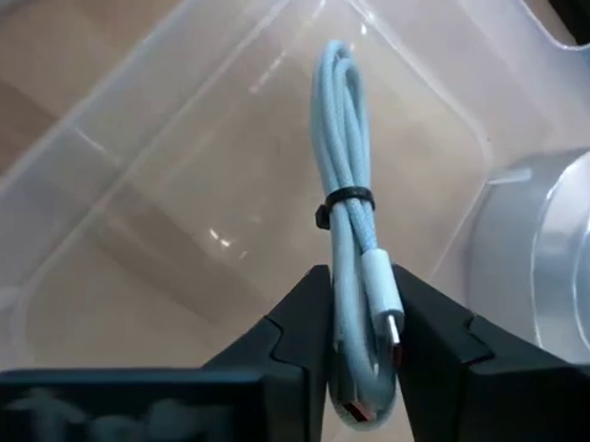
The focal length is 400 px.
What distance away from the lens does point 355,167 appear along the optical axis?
0.340 feet

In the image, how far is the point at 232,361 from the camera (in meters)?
0.06

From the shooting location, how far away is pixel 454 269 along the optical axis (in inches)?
6.86

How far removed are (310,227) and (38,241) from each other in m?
0.09

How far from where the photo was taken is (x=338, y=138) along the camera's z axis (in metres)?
0.10

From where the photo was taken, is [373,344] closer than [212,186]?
Yes

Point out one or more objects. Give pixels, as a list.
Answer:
- bundled pale-blue USB cable [353,233]

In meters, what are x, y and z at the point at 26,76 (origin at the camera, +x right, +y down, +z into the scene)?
(-0.081, -0.044, 0.127)

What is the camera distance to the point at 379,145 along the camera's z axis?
16.5 cm

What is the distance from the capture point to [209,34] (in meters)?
0.14

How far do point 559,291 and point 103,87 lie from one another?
7.18 inches

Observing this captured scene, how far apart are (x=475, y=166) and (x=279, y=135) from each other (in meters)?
0.10

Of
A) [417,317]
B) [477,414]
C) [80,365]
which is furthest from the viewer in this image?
[80,365]

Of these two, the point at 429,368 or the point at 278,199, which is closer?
the point at 429,368

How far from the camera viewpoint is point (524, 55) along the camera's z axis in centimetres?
19.7

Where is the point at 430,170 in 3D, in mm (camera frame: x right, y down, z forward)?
(60, -23, 173)

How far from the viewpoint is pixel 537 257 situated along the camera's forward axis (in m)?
0.15

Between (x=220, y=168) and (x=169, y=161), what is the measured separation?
0.056 feet
